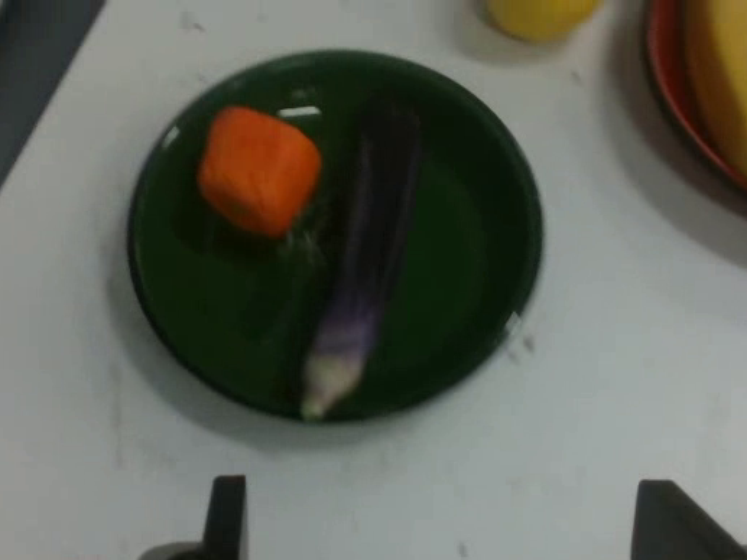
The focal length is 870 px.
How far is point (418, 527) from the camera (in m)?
0.436
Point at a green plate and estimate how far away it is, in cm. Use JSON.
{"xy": [231, 299], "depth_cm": 47.5}
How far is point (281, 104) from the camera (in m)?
0.506
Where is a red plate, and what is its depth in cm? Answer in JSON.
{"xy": [669, 90], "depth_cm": 49.0}
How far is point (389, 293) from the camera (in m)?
0.447
